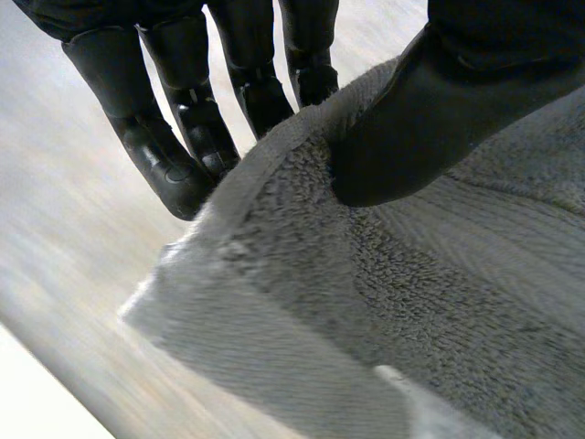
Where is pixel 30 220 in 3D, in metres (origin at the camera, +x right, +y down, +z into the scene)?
(-0.504, -0.003, 0.681)

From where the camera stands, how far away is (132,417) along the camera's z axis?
544 mm

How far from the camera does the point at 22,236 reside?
0.67m

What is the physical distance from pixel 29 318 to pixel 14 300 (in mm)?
50

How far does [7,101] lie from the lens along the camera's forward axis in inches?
30.72

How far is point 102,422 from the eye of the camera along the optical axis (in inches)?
21.66

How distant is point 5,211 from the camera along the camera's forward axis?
0.70m

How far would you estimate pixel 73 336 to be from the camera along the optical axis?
59.8 centimetres

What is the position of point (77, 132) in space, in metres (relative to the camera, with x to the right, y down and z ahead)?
(-0.441, -0.184, 0.726)

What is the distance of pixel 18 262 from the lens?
0.66 metres

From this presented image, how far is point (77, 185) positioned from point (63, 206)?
0.05 meters

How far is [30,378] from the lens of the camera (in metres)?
0.58

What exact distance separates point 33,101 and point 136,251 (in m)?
0.46

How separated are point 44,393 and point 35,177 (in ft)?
1.33

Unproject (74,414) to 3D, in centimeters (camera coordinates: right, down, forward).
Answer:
(-34.3, 30.2, 55.7)

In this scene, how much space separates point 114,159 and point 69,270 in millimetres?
220

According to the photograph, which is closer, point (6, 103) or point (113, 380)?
point (113, 380)

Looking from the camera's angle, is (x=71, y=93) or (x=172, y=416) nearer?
(x=172, y=416)

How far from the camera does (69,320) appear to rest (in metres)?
0.61

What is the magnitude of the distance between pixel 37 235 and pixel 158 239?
256mm
